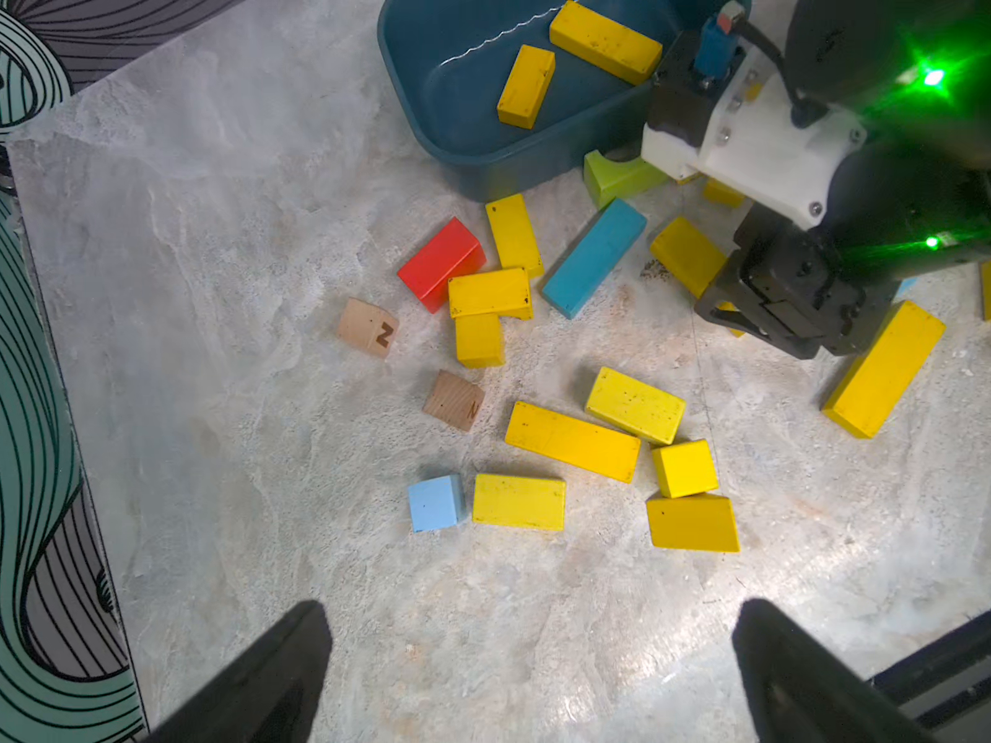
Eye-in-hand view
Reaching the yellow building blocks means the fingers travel 4 mm to the left, 129 mm up and 328 mm forward.
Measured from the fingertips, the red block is 246 mm away.
